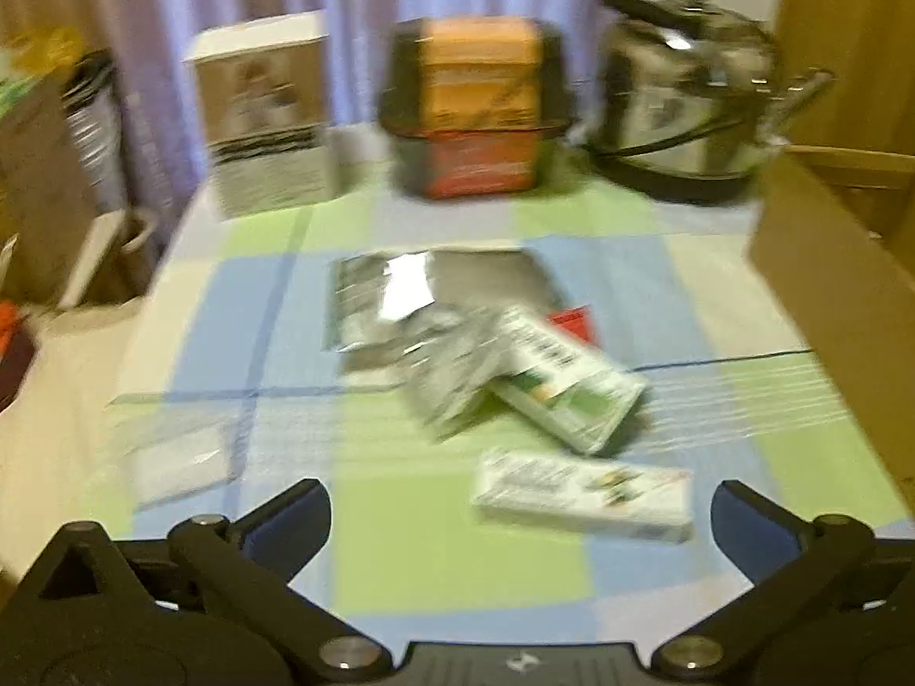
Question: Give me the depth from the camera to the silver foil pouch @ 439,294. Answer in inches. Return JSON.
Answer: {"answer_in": 16.4}

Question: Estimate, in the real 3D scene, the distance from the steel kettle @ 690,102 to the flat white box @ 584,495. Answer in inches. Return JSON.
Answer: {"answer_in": 16.5}

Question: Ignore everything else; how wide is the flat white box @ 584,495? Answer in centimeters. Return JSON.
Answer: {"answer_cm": 4.1}

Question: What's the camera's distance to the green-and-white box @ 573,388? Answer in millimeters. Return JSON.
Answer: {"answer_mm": 373}

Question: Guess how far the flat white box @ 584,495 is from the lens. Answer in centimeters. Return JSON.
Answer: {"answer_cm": 32.8}

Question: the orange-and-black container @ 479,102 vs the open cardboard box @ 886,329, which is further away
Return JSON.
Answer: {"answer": "orange-and-black container"}

